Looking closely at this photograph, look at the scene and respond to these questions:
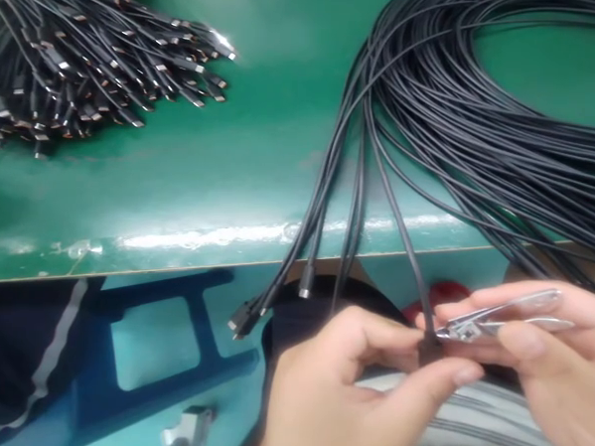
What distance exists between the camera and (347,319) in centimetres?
16.0

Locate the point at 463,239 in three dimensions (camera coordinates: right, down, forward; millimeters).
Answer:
(116, 15, 208)

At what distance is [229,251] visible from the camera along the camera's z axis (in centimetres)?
26.2

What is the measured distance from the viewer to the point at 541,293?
0.134 metres

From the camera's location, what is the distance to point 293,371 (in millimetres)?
159

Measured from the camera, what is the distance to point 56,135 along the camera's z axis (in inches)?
13.22

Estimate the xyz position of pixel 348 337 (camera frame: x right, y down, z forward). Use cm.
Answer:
(2.5, 6.7, 15.5)

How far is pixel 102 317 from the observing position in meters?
0.655

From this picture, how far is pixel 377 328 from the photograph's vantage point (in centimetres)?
15.6

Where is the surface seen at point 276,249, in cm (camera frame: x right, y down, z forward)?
(-1.4, 2.4, 25.1)

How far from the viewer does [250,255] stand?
25.6 centimetres

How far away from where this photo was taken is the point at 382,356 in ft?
0.600
